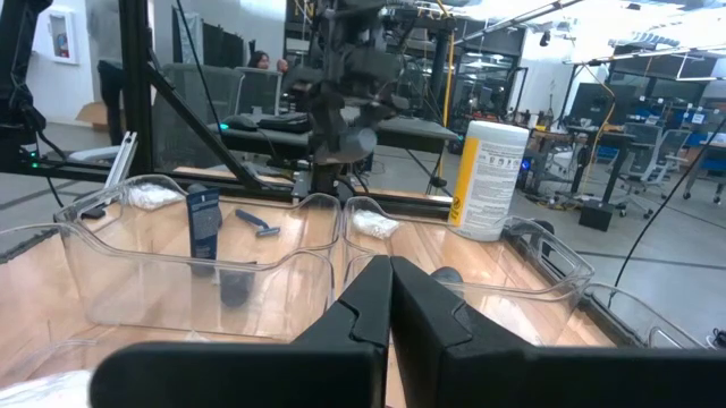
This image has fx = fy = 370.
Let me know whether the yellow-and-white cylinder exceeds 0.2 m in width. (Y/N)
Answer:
N.
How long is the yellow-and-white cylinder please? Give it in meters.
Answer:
0.214 m.
